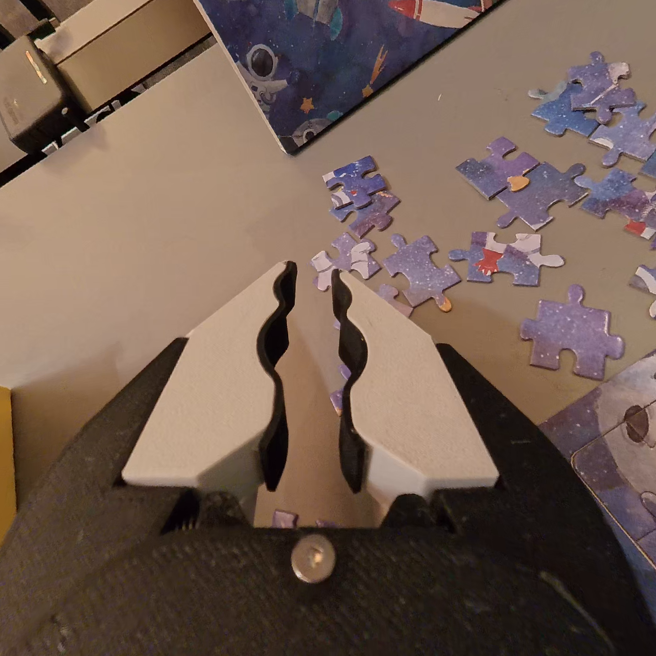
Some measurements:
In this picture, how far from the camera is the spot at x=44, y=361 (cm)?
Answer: About 23.3 cm.
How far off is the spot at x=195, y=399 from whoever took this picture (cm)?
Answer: About 7.9 cm.
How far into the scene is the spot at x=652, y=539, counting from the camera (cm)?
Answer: About 13.9 cm.
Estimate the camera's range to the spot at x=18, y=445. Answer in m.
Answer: About 0.219 m.
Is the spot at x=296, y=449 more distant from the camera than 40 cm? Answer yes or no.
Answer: No.
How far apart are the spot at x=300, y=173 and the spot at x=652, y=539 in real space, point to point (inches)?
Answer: About 9.2 in.
